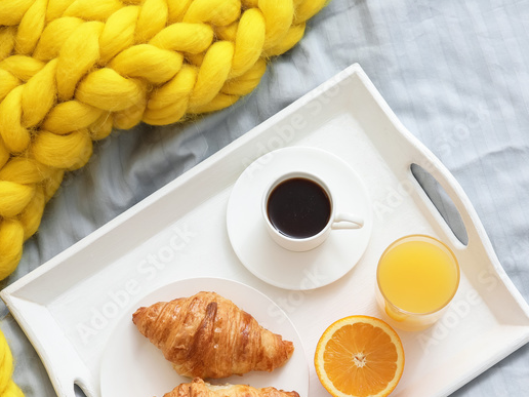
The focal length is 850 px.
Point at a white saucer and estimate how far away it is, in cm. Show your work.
Position in the image: (284, 259)
Edge pixels: (229, 234), (370, 206)
Span in pixels = √((370 - 229)² + (234 - 206)²) = 144 px
Physical span ≈ 13.3 cm
Depth = focal length · physical span / span in pixels = 850 · 13.3 / 144 = 78.5 cm
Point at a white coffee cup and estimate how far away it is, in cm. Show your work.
Position in the image: (302, 211)
Edge pixels: (262, 199), (363, 226)
Span in pixels = √((363 - 262)² + (226 - 199)²) = 105 px
Physical span ≈ 9.2 cm
Depth = focal length · physical span / span in pixels = 850 · 9.2 / 105 = 74.5 cm
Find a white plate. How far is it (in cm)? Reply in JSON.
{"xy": [158, 378], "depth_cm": 77.1}
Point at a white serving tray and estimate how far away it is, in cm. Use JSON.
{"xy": [206, 249], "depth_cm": 79.0}
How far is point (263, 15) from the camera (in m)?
0.754
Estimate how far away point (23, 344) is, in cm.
77.0
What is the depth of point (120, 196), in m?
0.790
